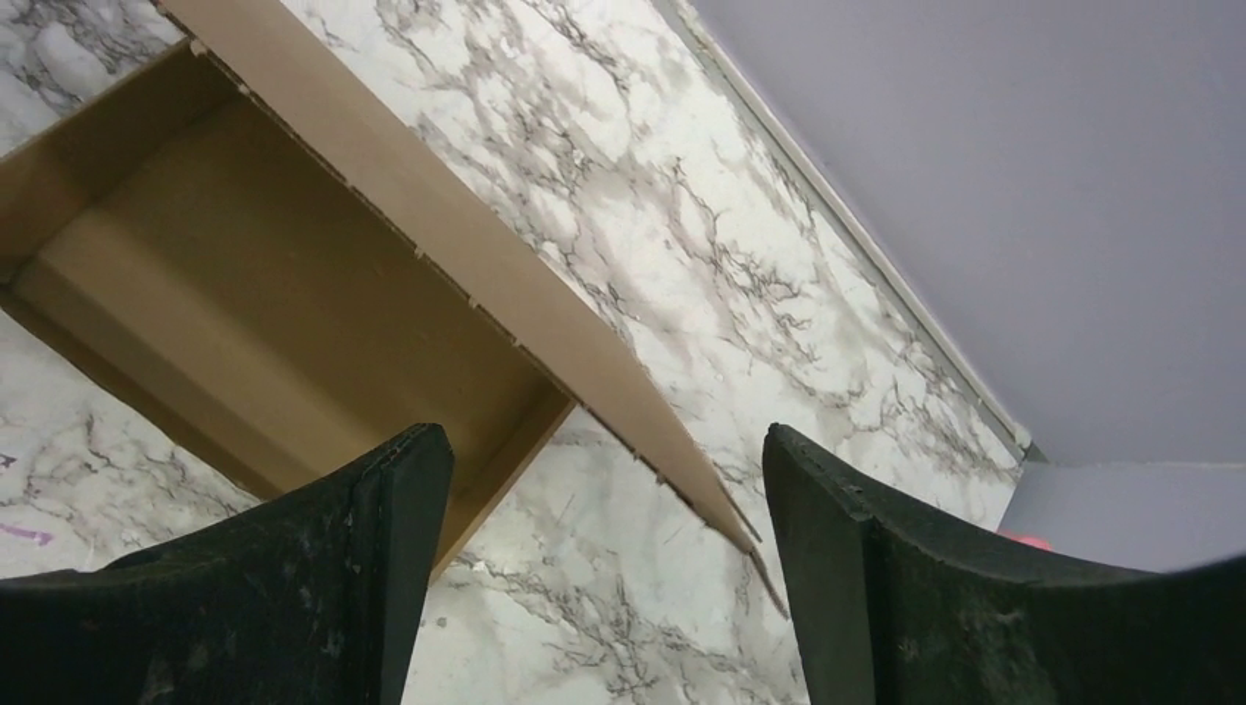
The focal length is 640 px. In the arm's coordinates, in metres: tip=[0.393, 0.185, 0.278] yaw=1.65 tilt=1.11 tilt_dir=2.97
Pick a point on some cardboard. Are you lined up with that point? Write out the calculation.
Cardboard: pixel (262, 265)
Going straight down, the gripper lands at: (423, 458)
Error right in the picture ≈ -0.093 m
Error up in the picture ≈ 0.106 m
Picture right, in the arm's axes = (cos(yaw), sin(yaw)) = (cos(1.65), sin(1.65)) = (-0.079, 0.997)
Picture up, in the arm's axes = (-sin(yaw), cos(yaw)) = (-0.997, -0.079)
Move = error right × picture right + error up × picture up = -0.093 × (-0.079, 0.997) + 0.106 × (-0.997, -0.079) = (-0.098, -0.101) m
Target = tip + move = (0.393, 0.185) + (-0.098, -0.101) = (0.295, 0.084) m
Distance to move = √((-0.098)² + (-0.101)²) = 0.141 m
Lined up (within 0.02 m)? 0.141 ≥ 0.02, so no
